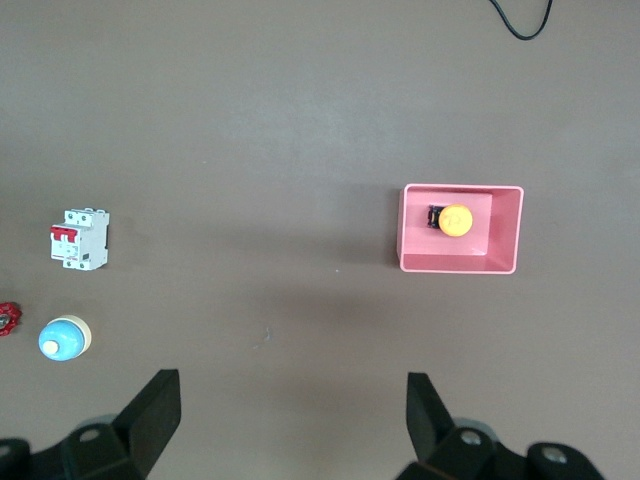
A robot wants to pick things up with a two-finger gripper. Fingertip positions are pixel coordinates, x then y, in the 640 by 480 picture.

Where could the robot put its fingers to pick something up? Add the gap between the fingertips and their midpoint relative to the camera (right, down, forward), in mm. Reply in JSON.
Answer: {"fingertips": [[47, 239], [110, 242]], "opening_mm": 85, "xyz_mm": [-325, -1, 513]}

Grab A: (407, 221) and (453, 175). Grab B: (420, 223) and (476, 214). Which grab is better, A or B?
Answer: B

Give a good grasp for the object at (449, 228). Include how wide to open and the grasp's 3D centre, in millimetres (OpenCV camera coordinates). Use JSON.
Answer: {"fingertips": [[439, 239], [457, 195]], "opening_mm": 60, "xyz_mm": [159, -30, 488]}

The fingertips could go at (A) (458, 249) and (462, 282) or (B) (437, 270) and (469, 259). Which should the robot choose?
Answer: A

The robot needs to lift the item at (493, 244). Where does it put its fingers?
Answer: [[477, 249], [477, 282]]

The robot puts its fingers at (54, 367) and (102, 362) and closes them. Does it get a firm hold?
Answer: No

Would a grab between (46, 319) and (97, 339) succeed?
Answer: Yes

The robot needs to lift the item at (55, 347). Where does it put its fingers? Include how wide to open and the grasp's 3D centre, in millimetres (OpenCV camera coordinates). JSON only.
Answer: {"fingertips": [[52, 313], [86, 357]], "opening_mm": 81, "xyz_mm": [-372, 138, 564]}

